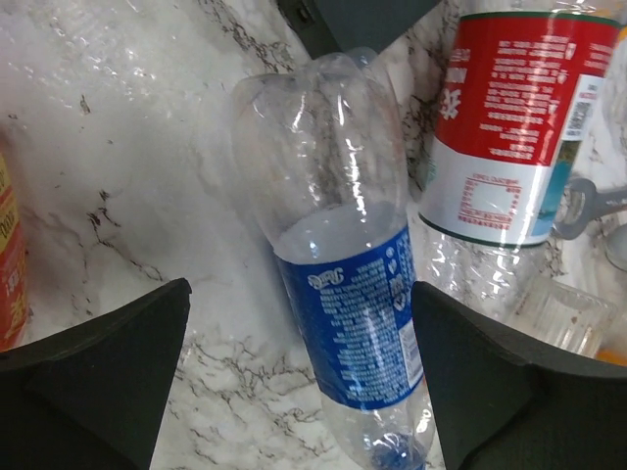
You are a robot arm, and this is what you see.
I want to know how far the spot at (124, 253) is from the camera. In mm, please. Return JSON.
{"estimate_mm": 157}
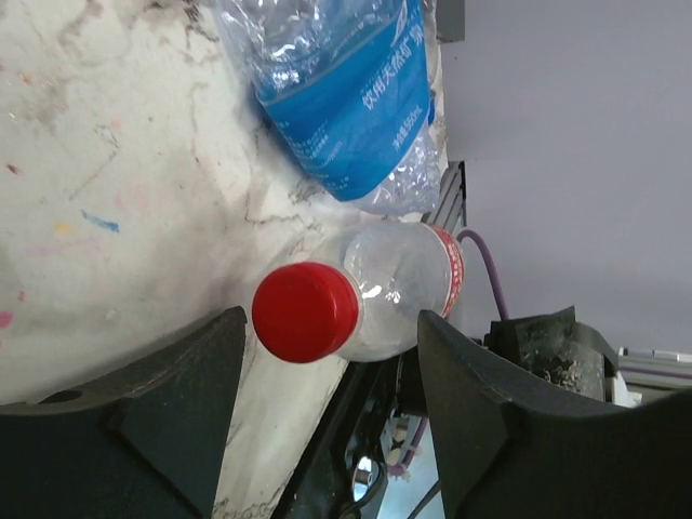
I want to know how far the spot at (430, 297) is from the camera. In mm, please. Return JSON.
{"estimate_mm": 214}
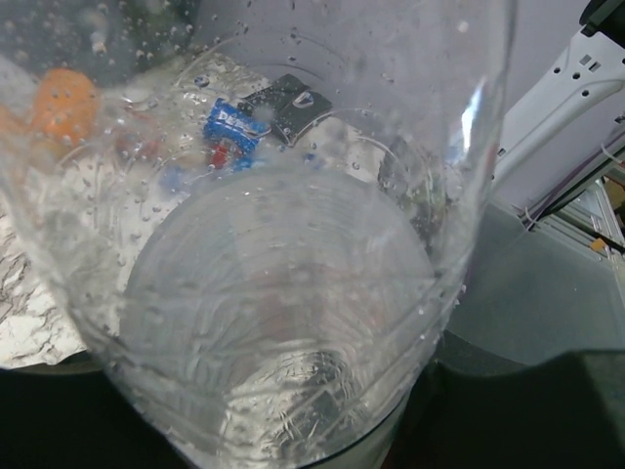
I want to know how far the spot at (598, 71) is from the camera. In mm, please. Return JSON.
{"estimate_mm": 348}
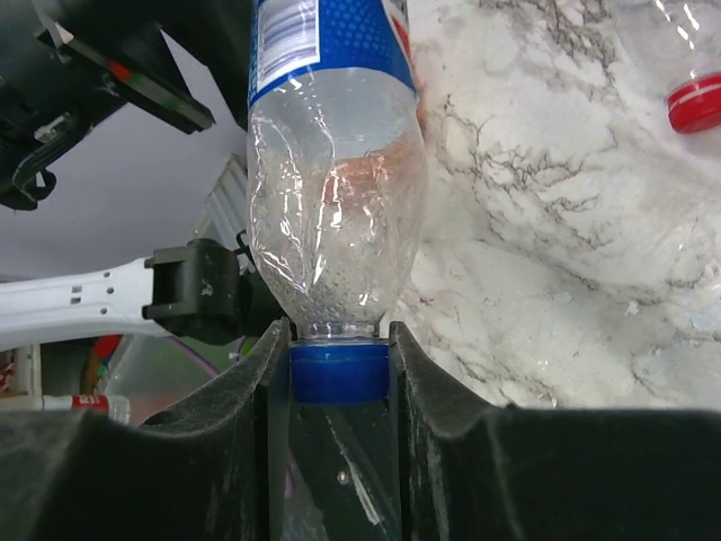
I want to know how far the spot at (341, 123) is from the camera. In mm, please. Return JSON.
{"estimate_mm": 138}
